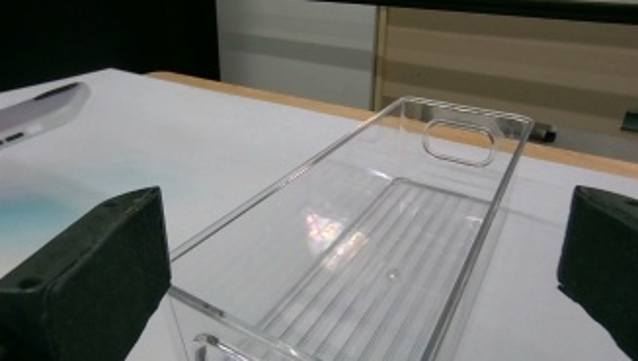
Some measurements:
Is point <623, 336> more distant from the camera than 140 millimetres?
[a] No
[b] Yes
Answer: [a]
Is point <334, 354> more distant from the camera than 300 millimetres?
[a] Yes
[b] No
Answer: [b]
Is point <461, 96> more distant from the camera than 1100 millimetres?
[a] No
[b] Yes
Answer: [b]
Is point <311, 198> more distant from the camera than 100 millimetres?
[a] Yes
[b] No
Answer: [a]
